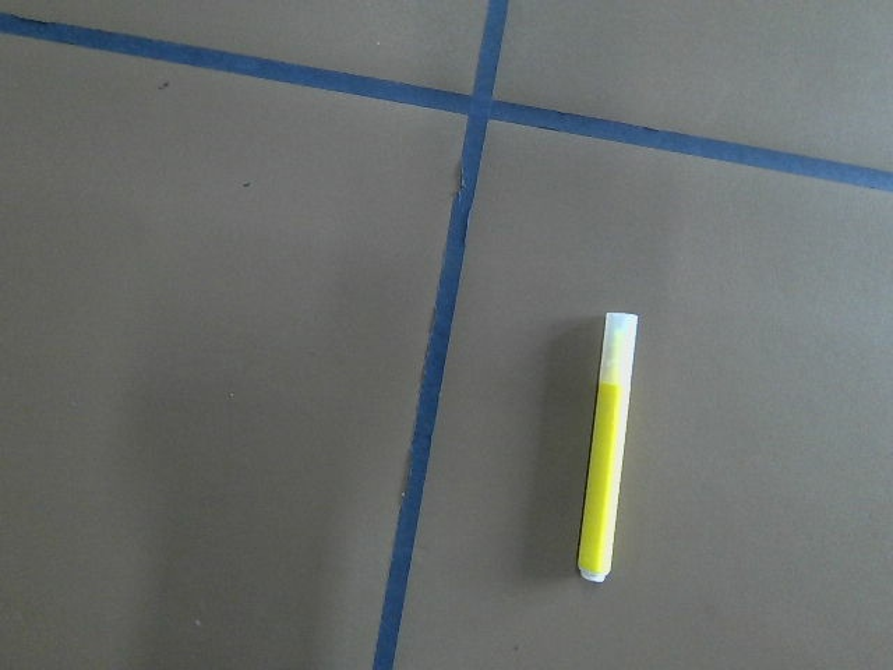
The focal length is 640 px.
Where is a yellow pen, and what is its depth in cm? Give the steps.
Pixel: (618, 345)
Edge pixels: (592, 579), (621, 313)
Apparent size = sqrt((621 - 592)**2 + (579 - 313)**2) = 268 px
True size ~ 13.3 cm
Depth = focal length * true size / apparent size = 640 * 13.3 / 268 = 31.8 cm
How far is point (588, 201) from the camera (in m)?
0.334
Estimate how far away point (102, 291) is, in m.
0.324
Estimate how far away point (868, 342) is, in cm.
33.8
